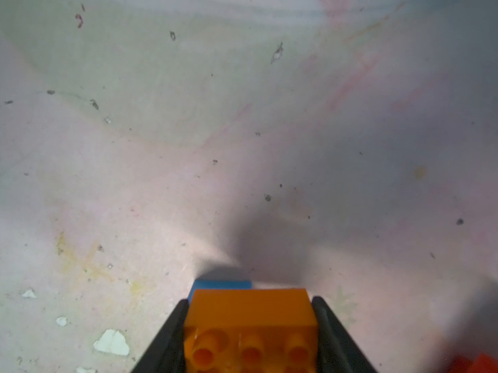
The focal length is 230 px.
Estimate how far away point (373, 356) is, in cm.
13.0
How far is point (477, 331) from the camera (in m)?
0.124
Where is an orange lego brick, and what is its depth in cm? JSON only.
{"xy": [252, 331], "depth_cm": 7.0}
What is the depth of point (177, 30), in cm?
10.3
